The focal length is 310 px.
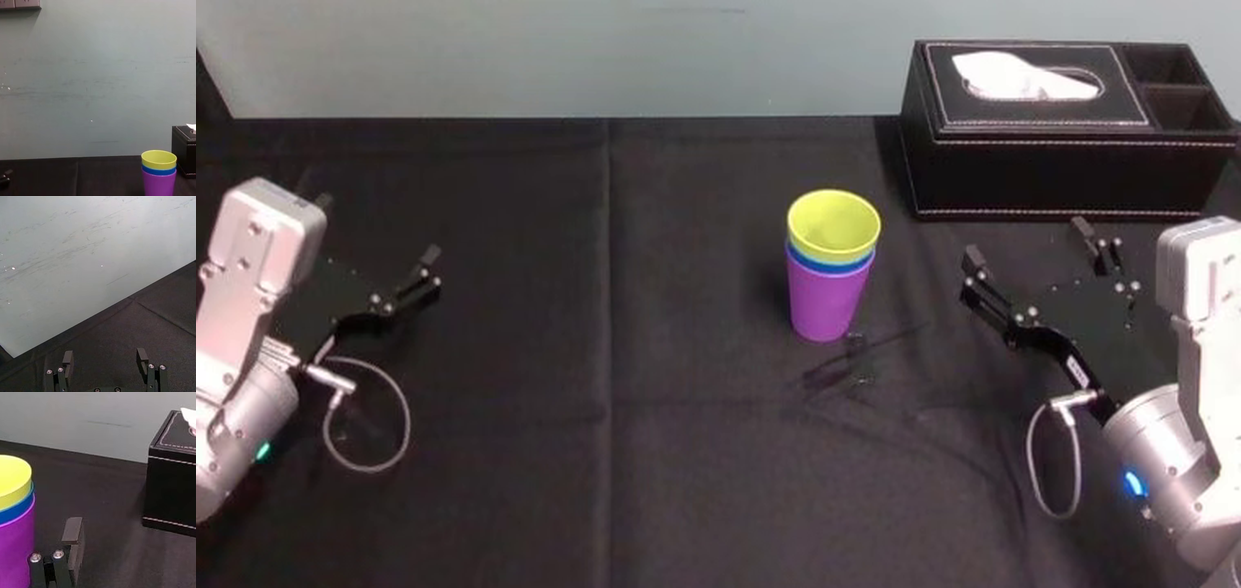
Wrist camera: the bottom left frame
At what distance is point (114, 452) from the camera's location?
78.0 centimetres

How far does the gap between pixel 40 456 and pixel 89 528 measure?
18.8 cm

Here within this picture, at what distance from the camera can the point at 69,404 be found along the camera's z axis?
2.490ft

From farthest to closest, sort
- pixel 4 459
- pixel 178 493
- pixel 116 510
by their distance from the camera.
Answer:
pixel 116 510, pixel 178 493, pixel 4 459

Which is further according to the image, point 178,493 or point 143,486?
point 143,486

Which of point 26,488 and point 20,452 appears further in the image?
point 20,452

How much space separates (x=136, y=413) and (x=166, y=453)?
1.438 feet

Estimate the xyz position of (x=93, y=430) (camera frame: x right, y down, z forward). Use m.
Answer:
(-0.010, -0.147, 0.770)

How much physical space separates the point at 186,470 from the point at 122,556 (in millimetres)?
102

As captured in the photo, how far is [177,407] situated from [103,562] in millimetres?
468

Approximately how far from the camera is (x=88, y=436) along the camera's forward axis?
0.786 m

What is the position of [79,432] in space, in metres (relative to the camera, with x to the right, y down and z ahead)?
(-0.046, -0.146, 0.788)

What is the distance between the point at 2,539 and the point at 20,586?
0.194 feet

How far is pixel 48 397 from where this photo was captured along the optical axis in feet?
2.529

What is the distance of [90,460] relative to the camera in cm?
47.6

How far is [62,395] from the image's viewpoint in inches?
29.68

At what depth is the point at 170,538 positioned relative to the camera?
1.073 feet

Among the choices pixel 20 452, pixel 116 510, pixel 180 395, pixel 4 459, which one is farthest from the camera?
pixel 180 395

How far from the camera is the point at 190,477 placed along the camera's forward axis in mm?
293

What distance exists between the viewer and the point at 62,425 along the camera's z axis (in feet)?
2.617

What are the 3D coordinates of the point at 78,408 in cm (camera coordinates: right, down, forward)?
(-4.7, -19.9, 75.5)

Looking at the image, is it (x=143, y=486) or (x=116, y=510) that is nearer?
(x=116, y=510)

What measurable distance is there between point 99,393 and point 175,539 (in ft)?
1.591
